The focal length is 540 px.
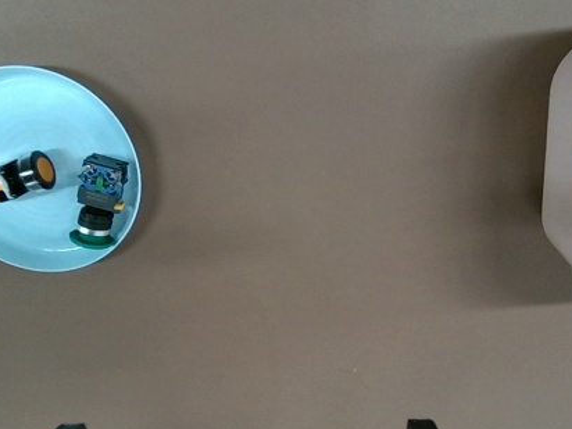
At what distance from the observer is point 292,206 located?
1.620 ft

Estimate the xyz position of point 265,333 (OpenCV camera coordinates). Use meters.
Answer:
(-0.020, 0.120, 0.540)

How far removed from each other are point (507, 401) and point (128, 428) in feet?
1.350

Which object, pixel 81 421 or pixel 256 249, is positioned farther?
pixel 81 421

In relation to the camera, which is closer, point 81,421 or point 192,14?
point 192,14

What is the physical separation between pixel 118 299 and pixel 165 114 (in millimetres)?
191

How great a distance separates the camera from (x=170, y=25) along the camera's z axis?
44.1cm

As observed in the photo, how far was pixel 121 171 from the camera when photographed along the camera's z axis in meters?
0.457

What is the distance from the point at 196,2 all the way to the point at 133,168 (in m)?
0.150

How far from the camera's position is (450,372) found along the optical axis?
0.555 meters

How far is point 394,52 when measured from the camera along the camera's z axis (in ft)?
1.467

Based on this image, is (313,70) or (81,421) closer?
(313,70)

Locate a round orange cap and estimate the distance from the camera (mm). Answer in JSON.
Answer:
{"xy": [43, 171], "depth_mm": 458}

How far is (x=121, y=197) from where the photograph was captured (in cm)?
47.7

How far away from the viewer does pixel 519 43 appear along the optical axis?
44.4 centimetres

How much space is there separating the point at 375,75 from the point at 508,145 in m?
0.134

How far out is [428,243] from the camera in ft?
1.659

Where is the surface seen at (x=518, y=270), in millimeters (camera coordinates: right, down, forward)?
(224, 53, 515)
